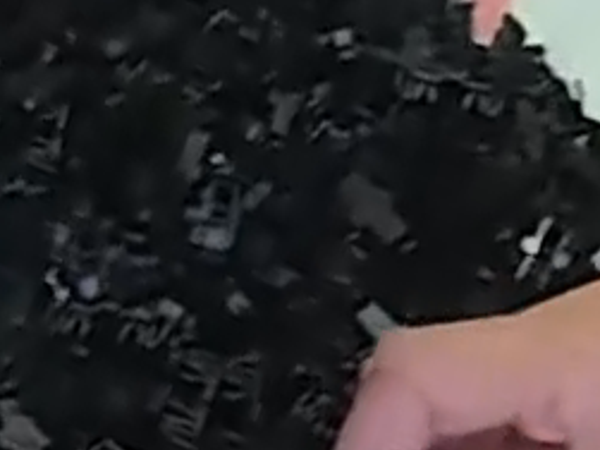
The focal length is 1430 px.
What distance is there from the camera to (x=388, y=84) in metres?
0.455

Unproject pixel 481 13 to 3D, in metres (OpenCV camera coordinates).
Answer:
(0.064, -0.076, 0.524)

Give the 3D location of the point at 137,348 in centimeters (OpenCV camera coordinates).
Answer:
(-4.5, 3.4, 39.1)

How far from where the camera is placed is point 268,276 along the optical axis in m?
0.416

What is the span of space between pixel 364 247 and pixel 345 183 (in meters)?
0.020

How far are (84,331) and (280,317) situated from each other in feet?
0.186

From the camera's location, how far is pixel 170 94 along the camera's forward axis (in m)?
0.447

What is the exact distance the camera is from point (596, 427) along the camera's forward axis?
0.292 m

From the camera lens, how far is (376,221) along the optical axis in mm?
428

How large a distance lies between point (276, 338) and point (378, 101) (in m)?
0.089

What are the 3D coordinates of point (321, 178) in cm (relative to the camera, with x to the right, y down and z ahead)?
(0.6, -1.4, 43.4)

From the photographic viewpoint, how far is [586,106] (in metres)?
0.493

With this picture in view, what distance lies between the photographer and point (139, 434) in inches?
15.05

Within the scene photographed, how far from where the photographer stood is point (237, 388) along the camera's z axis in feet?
1.272

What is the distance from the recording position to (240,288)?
414 mm
